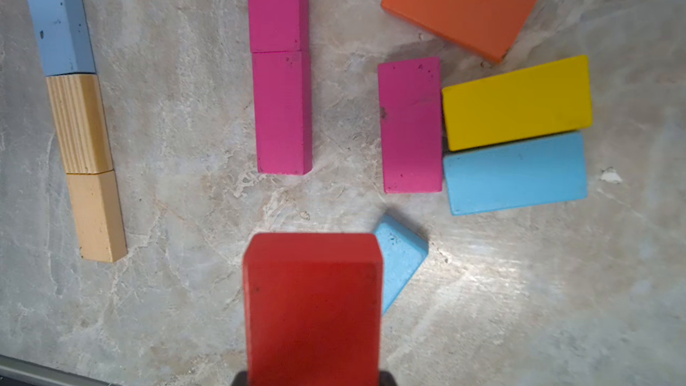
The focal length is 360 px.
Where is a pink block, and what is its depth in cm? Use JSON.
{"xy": [408, 79], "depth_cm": 17.4}
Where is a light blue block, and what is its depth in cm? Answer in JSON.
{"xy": [405, 248], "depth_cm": 19.1}
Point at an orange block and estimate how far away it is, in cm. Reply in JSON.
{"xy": [465, 1], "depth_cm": 16.0}
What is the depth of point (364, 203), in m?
0.21
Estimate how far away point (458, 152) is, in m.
0.18
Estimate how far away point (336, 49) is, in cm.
19.4
